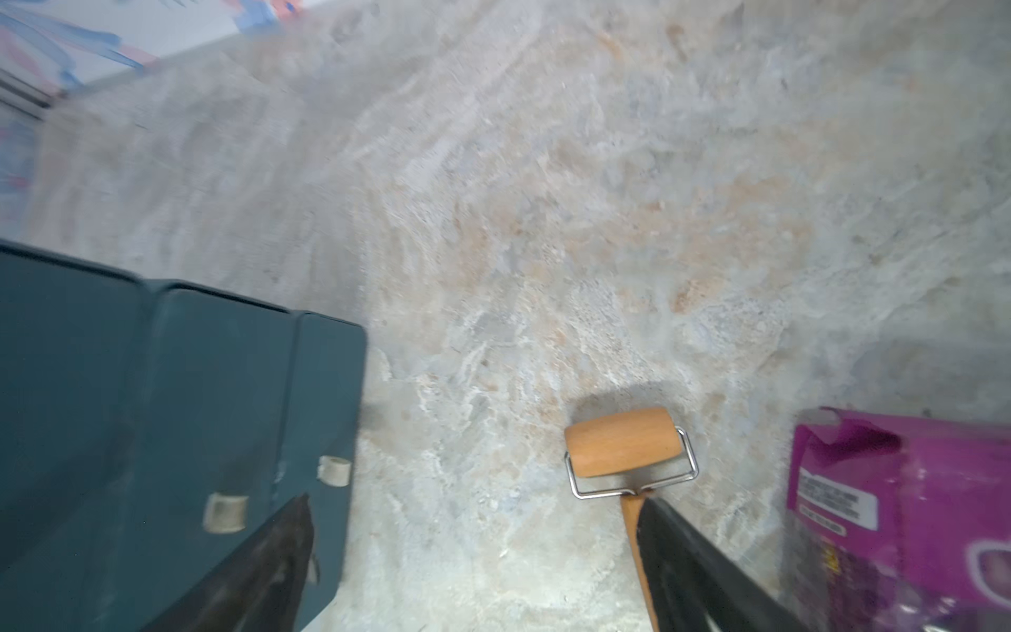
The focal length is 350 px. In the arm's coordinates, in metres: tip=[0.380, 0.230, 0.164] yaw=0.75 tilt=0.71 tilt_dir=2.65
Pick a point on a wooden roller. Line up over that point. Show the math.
Wooden roller: pixel (624, 444)
Going straight down, the gripper lands at: (547, 444)
Gap right in the picture ≈ 0.046 m
Gap up in the picture ≈ 0.005 m
Picture right, in the arm's axes = (cos(yaw), sin(yaw)) = (cos(0.75), sin(0.75)) = (0.732, 0.682)
Picture up, in the arm's axes = (-sin(yaw), cos(yaw)) = (-0.682, 0.732)
Move = gap right × picture right + gap up × picture up = 0.046 × (0.732, 0.682) + 0.005 × (-0.682, 0.732) = (0.030, 0.035) m
Target = tip + move = (0.380, 0.230) + (0.030, 0.035) = (0.410, 0.265) m
Distance to move = √(0.030² + 0.035²) = 0.046 m
Lined up already (within 0.02 m)? 0.046 ≥ 0.02, so no
